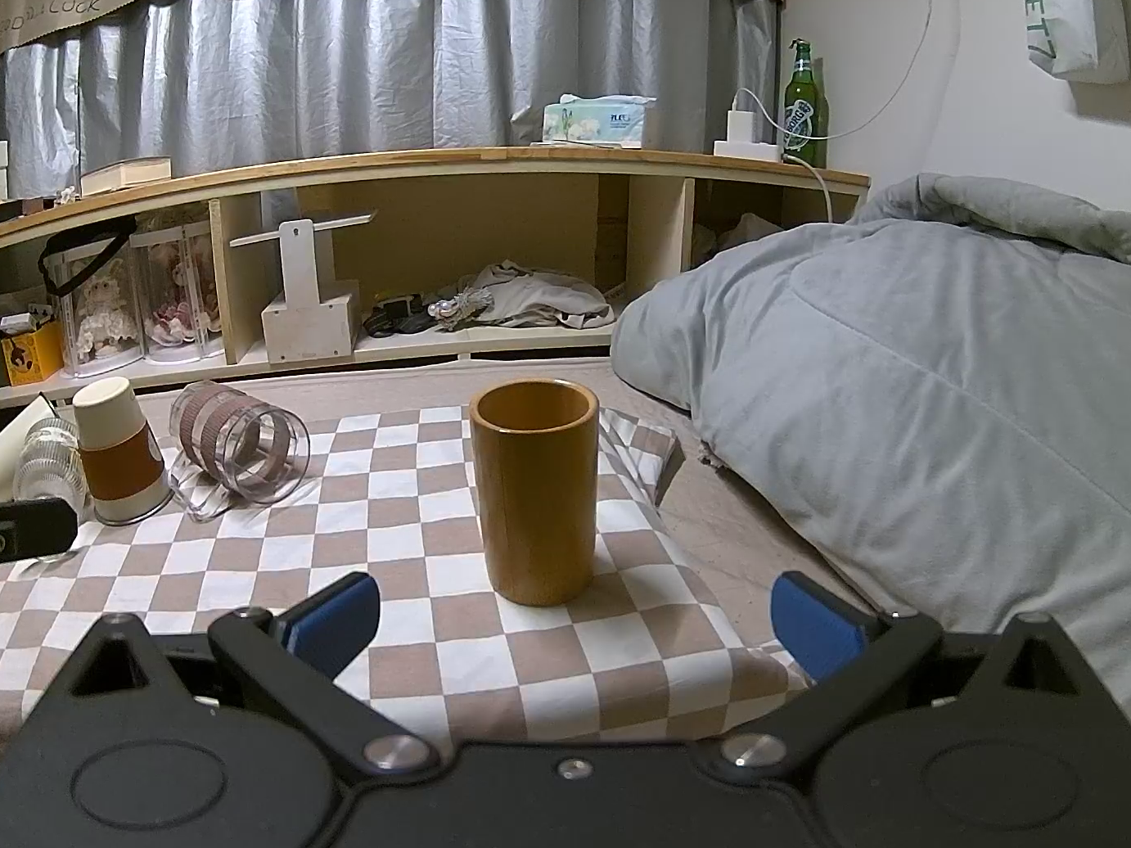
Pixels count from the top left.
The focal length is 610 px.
Operator: At a constant speed, which of the brown bamboo cup or the green bottle at x=804, y=102 would the camera reach sooner if heading straight for it?
Robot: The brown bamboo cup
Operator: With pixel x growing to the right, is the x of the brown bamboo cup minus the x of the green bottle at x=804, y=102 positive or negative?
Robot: Negative
Operator: Which would survive longer if the image were gradually cropped from the right: the brown bamboo cup or the green bottle at x=804, y=102?
Robot: The brown bamboo cup
Operator: With y growing downward, would a filter keeping objects whose y is greater than the y of the green bottle at x=804, y=102 keep the brown bamboo cup?
Robot: Yes
Operator: Which statement about distance from the camera is true: the brown bamboo cup is nearer or the green bottle at x=804, y=102 is nearer?
Robot: The brown bamboo cup is nearer
